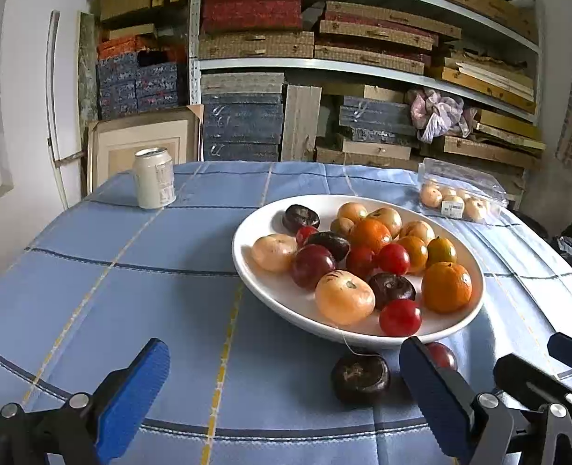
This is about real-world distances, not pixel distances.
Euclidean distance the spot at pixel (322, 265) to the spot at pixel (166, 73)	1483 millimetres
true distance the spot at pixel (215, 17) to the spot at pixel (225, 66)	263 millimetres
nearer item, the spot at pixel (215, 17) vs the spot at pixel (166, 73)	the spot at pixel (215, 17)
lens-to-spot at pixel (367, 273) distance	264 millimetres
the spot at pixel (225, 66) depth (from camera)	1189 millimetres
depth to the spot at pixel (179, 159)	1288 millimetres
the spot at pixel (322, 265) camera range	243 millimetres
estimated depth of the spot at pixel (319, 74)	1314 millimetres
